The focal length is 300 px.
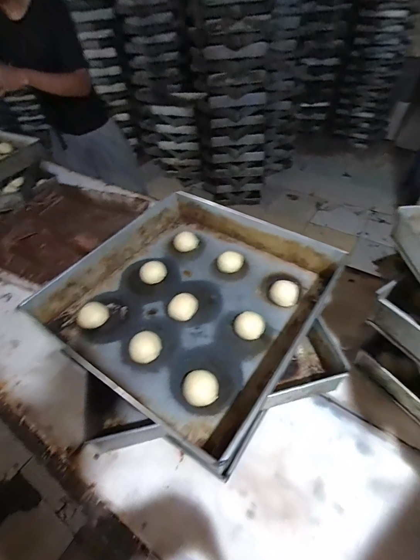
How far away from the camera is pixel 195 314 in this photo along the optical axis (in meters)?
0.546

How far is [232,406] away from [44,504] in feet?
4.110

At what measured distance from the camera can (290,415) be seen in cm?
55.3

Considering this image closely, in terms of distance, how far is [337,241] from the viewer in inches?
89.31

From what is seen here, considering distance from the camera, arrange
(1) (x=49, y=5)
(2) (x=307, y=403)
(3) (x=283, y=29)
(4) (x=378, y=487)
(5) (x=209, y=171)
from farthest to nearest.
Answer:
(5) (x=209, y=171), (3) (x=283, y=29), (1) (x=49, y=5), (2) (x=307, y=403), (4) (x=378, y=487)

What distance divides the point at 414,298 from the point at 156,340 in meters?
0.443

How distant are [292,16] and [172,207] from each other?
1.987m

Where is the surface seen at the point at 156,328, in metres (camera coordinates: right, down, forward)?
(-0.093, 0.084, 0.526)

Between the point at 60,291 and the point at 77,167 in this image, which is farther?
the point at 77,167

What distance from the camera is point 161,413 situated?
429 millimetres

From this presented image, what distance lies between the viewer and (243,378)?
1.512ft

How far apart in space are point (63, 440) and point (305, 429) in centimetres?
43.8

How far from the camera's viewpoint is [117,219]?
3.199 ft

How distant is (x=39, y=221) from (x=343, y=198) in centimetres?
241.6

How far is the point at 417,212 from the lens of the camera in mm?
520

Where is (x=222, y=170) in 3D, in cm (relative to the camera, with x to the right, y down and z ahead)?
(9.8, -85.5, 234.6)

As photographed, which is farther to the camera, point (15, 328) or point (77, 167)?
point (77, 167)

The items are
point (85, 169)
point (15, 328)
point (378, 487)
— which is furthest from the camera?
point (85, 169)

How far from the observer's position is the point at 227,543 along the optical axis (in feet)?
1.452

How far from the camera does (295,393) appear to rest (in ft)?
1.628

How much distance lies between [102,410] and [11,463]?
1.227 meters

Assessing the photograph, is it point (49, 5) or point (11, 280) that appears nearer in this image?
point (11, 280)

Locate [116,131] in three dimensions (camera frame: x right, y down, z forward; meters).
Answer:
(-0.474, -0.748, 1.519)
